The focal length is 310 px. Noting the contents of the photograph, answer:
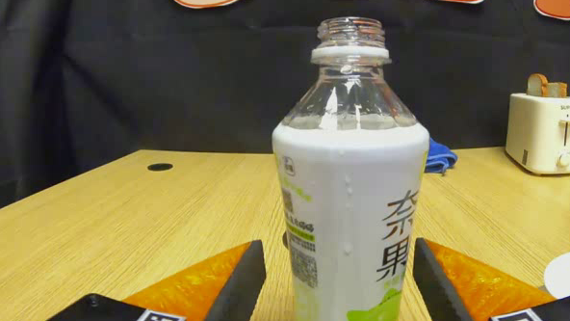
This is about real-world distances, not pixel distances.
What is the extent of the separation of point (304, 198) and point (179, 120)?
0.723 meters

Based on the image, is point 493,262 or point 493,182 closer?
point 493,262

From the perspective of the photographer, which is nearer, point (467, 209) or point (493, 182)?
point (467, 209)

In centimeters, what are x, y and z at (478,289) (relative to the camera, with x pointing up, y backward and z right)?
(-6.0, -9.2, 7.0)

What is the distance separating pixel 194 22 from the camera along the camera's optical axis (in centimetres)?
66.1

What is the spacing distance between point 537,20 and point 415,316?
2.620ft

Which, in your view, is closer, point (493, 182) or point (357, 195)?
point (357, 195)

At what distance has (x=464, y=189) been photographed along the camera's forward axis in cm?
44.0

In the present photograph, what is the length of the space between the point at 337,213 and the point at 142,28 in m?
0.814

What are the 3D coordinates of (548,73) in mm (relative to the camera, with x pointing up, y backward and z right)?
(231, -544, 669)

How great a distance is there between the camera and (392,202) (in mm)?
101

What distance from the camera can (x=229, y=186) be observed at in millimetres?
531

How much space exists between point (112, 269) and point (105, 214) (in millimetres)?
150

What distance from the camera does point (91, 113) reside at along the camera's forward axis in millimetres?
758

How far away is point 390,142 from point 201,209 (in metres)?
0.379

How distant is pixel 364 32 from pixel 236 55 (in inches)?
24.79

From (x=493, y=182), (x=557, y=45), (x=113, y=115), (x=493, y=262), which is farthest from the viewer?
(x=113, y=115)

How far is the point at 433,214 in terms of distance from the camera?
0.370 m

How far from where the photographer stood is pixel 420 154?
10.2cm

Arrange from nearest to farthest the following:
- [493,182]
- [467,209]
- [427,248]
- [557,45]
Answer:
[427,248], [467,209], [493,182], [557,45]

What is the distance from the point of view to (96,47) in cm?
70.0

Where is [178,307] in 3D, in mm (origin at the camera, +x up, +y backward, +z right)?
(-62, -97, -41)

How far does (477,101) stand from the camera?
61.7 centimetres
